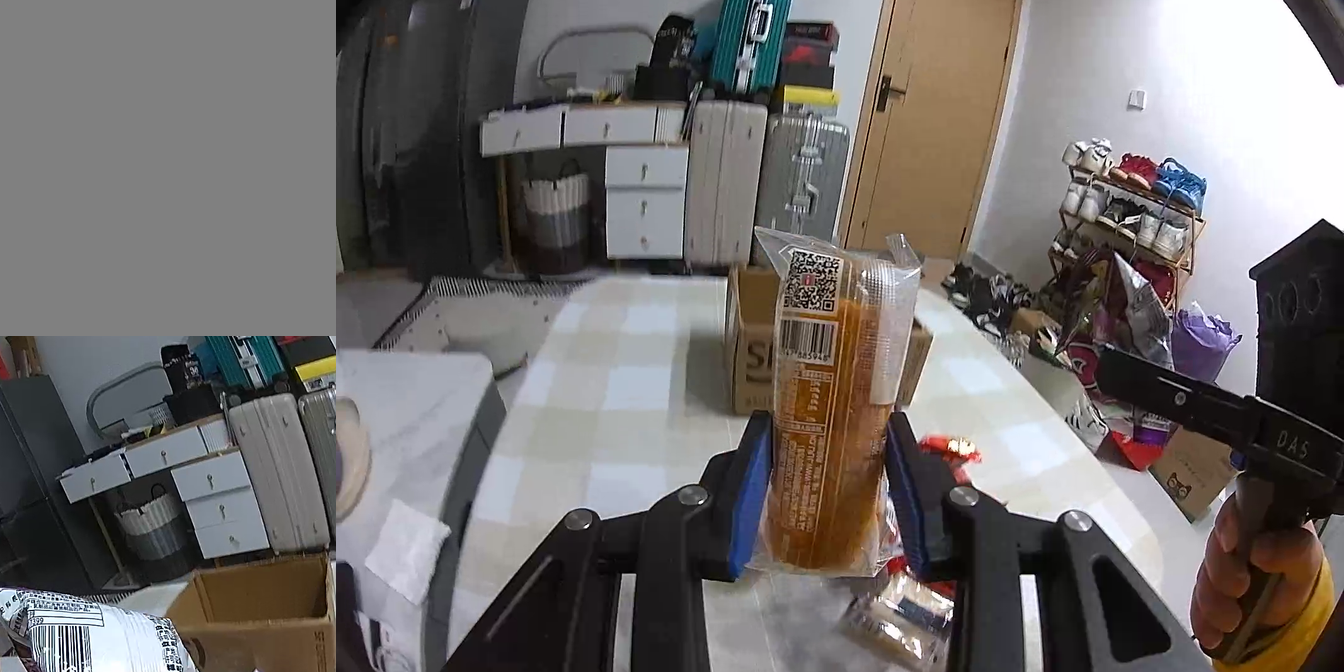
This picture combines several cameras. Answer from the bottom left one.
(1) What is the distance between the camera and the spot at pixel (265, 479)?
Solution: 172 centimeters
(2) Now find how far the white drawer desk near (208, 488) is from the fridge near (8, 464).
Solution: 135 centimeters
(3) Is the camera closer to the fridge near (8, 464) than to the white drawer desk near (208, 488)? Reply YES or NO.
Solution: NO
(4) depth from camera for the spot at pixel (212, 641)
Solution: 36 centimeters
